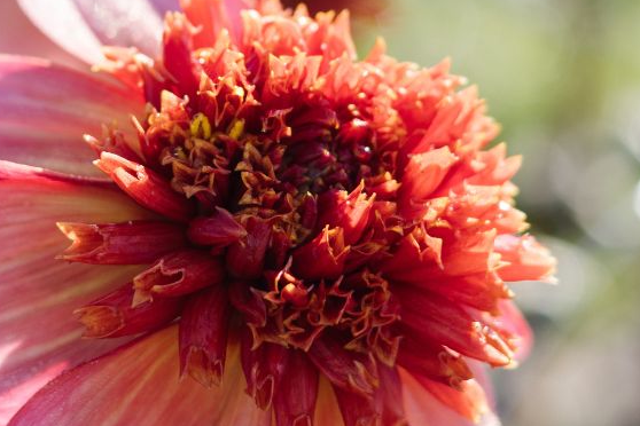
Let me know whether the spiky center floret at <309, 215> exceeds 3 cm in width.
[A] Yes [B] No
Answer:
A
